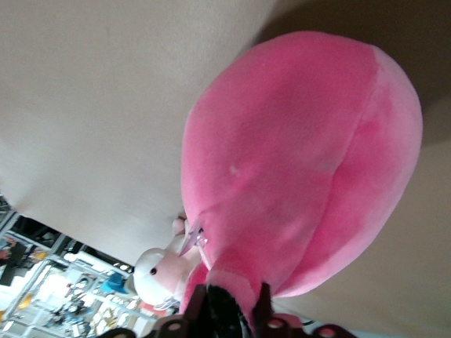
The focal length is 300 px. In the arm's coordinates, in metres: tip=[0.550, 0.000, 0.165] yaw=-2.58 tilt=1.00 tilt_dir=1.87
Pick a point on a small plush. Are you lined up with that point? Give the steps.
Small plush: at (301, 144)
Spot straight below the gripper: (316, 94)
Gap right in the image ≈ 0.010 m, ignoring height (the point only appears left of the landing spot because of the viewpoint)
Gap up in the image ≈ 0.065 m, ignoring height (the point only appears below the landing spot because of the viewpoint)
Image right, in the arm's axes = (cos(yaw), sin(yaw)) = (cos(-2.58), sin(-2.58)) = (-0.846, -0.533)
Image up, in the arm's axes = (-sin(yaw), cos(yaw)) = (0.533, -0.846)
Move = gap right * image right + gap up * image up = 0.010 * (-0.846, -0.533) + 0.065 * (0.533, -0.846) = (0.026, -0.060) m
Goal = tip + move = (0.550, 0.000) + (0.026, -0.060) = (0.576, -0.060) m
Distance to move = sqrt(0.026^2 + (-0.060)^2) = 0.065 m
Lined up (within 0.02 m)? 0.065 >= 0.02, so no
